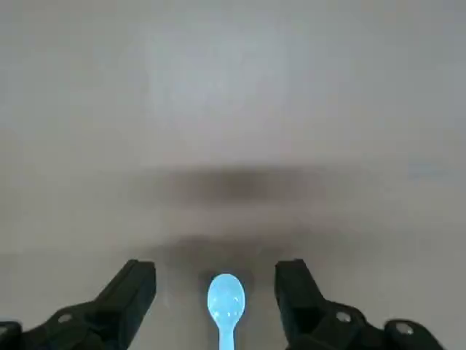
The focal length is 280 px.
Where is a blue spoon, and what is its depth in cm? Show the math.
Pixel: (226, 299)
Opposite edges: (208, 311), (244, 311)
Apparent size = 244 - 208 = 36 px
Actual size ~ 3.1 cm
Distance from the camera = focal length * actual size / apparent size = 280 * 3.1 / 36 = 24.1 cm
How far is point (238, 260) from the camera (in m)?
0.246
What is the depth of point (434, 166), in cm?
23.0
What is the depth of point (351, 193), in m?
0.235
